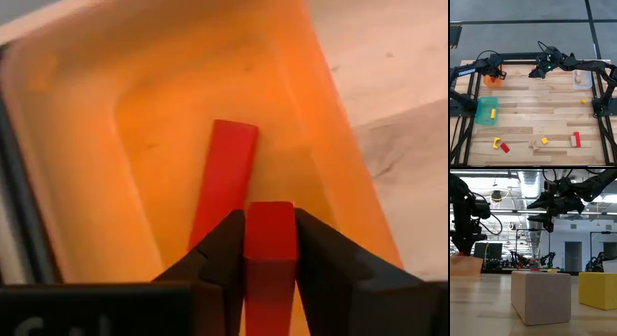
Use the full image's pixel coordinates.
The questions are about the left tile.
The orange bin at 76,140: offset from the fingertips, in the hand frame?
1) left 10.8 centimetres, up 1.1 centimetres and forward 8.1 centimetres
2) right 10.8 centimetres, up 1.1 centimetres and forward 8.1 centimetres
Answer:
1
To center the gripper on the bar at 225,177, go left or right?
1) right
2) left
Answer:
2
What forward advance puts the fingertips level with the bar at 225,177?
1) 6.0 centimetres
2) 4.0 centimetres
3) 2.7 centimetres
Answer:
1
